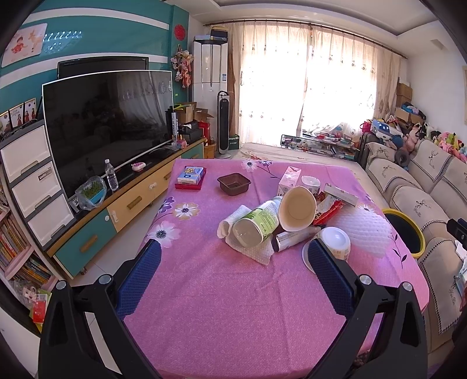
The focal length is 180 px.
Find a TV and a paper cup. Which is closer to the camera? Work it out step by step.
TV: pixel (99, 116), depth ≈ 103.8 cm
Paper cup: pixel (297, 208), depth ≈ 29.7 cm
Comparison: 29.7 < 103.8
Closer: paper cup
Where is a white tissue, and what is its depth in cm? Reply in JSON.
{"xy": [261, 253], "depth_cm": 28.3}
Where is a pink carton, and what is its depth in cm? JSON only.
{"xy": [289, 180], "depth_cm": 42.3}
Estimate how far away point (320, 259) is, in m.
0.088
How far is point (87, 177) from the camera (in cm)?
104.9
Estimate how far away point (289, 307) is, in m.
0.209
